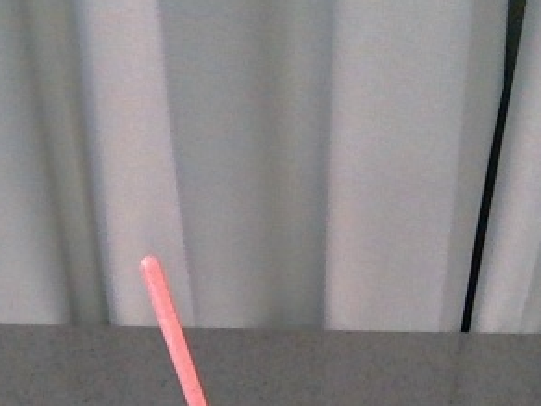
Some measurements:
In camera coordinates, the spot at (412, 136) has a depth of 22.4 in.
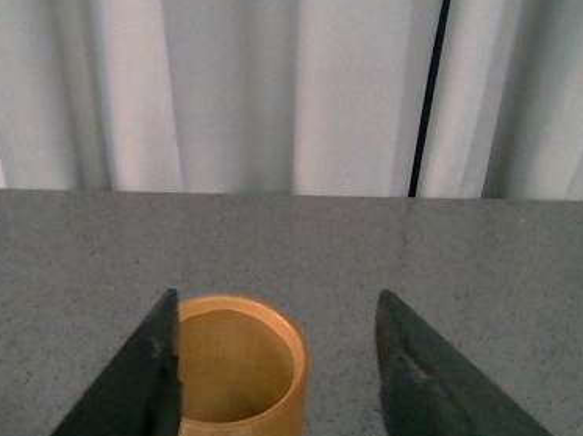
In camera coordinates, the spot at (155, 358) has a depth of 3.2 in.
